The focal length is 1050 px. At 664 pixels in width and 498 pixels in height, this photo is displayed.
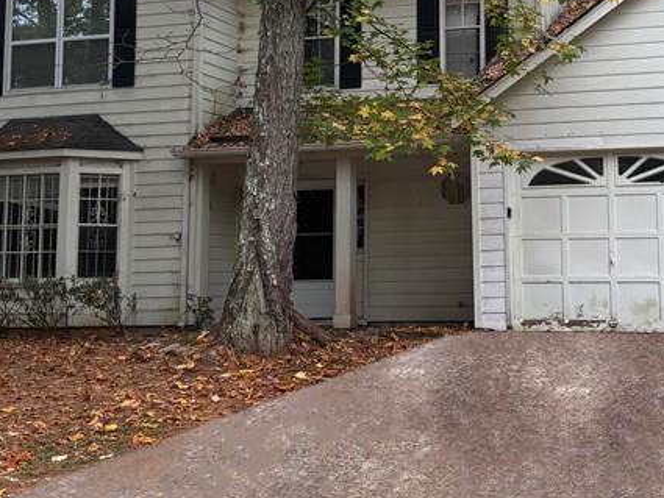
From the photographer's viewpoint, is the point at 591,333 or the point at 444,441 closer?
the point at 444,441

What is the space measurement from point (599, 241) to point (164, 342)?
5174mm

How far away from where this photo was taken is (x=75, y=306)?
14.9m

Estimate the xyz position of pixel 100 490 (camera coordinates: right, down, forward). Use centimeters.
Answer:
(-152, 160, 772)

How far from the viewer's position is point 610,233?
1197 cm

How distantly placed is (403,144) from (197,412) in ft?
11.8

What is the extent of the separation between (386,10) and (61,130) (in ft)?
15.8

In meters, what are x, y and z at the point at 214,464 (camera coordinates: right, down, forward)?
(-0.82, 1.55, 8.21)

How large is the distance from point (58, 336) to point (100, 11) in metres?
4.65

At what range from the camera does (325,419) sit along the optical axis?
9.21 meters

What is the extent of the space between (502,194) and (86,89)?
6587 mm

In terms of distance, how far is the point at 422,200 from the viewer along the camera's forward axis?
605 inches

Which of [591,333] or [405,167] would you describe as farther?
[405,167]

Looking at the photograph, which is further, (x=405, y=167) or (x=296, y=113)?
(x=405, y=167)

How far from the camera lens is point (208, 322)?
15.0 meters

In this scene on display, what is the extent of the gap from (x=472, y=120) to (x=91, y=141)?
586 cm

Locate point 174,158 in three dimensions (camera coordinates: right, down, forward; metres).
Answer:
(-2.16, -1.30, 15.15)

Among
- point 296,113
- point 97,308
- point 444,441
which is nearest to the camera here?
point 444,441

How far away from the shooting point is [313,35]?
15566mm

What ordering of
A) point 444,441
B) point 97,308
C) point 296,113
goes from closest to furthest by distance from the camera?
point 444,441 → point 296,113 → point 97,308

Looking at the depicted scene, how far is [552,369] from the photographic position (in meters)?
10.4

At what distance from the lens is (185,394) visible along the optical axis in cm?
1020

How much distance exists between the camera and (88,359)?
12242mm
